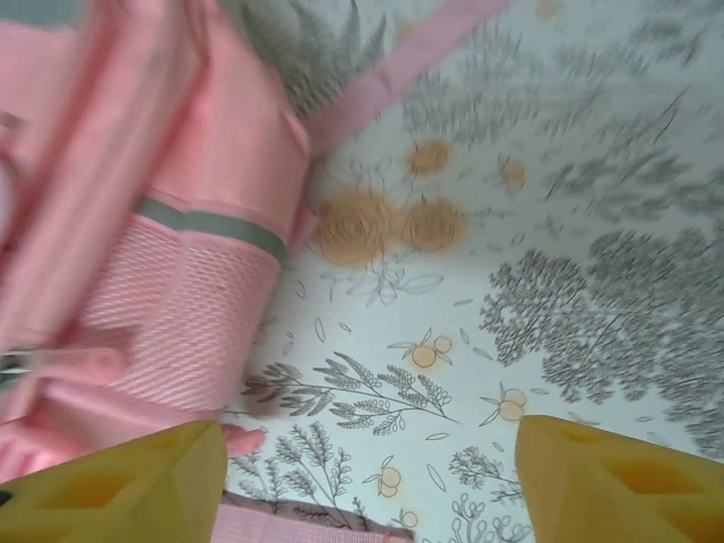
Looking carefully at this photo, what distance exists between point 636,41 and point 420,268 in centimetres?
16.7

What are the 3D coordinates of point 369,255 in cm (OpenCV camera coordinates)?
(0.2, -0.9, 23.5)

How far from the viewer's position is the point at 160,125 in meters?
0.178

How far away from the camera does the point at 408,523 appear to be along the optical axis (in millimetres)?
206

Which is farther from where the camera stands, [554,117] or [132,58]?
[554,117]

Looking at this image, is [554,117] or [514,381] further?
[554,117]

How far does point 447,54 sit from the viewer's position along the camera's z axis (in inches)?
9.85

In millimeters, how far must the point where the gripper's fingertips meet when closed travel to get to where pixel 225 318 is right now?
99

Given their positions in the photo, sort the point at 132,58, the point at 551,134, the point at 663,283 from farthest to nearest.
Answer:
1. the point at 551,134
2. the point at 663,283
3. the point at 132,58

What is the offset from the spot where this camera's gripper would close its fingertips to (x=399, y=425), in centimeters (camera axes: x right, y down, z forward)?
(1.6, 4.0, 12.3)

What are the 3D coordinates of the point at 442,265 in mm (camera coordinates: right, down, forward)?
(40, -3, 227)

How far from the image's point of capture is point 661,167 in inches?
8.55

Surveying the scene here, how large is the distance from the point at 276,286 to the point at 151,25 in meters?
0.133

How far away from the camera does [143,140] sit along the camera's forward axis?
17.5cm

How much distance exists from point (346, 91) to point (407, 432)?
0.628ft

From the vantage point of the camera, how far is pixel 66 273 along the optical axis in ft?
0.546

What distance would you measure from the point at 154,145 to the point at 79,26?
0.063m

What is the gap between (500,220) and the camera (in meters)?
0.226

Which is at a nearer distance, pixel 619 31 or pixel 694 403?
pixel 694 403

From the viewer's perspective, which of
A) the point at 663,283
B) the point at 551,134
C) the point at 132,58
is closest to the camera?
the point at 132,58

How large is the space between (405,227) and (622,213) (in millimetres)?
108

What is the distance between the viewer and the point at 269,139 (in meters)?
0.189

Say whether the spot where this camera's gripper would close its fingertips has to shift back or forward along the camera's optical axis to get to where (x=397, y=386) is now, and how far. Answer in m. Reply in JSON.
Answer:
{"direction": "forward", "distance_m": 0.126}

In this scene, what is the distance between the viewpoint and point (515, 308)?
21.7cm

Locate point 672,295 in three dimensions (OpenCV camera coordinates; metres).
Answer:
(0.144, 0.012, 0.205)

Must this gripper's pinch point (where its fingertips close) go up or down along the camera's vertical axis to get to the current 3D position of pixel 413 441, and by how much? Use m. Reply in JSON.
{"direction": "down", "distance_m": 0.047}
